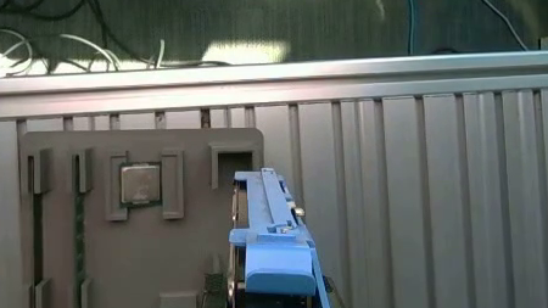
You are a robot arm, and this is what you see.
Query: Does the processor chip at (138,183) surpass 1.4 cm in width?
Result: yes
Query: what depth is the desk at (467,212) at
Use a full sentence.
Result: The range from the camera to the desk at (467,212) is 45.3 cm.
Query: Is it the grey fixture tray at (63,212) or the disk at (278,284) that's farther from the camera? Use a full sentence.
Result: Measured from the camera, the farther of the grey fixture tray at (63,212) and the disk at (278,284) is the grey fixture tray.
